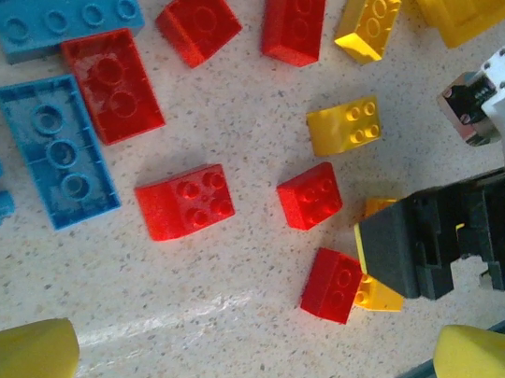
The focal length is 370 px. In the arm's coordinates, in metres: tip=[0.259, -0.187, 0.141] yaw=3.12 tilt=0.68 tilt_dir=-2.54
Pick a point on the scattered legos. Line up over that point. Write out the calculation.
Scattered legos: at (184, 201)
Where the gripper would land: (127, 251)
Gap right in the picture ≈ 0.026 m
Gap up in the picture ≈ 0.029 m
Picture right, in the arm's axes = (cos(yaw), sin(yaw)) = (cos(3.12), sin(3.12)) = (-1.000, 0.022)
Picture up, in the arm's axes = (-sin(yaw), cos(yaw)) = (-0.022, -1.000)
Move = gap right × picture right + gap up × picture up = 0.026 × (-1.000, 0.022) + 0.029 × (-0.022, -1.000) = (-0.027, -0.028) m
Target = tip + move = (0.259, -0.187) + (-0.027, -0.028) = (0.232, -0.215) m
Length of the move = √((-0.027)² + (-0.028)²) = 0.039 m
Lined up already (within 0.02 m)? 0.039 ≥ 0.02, so no
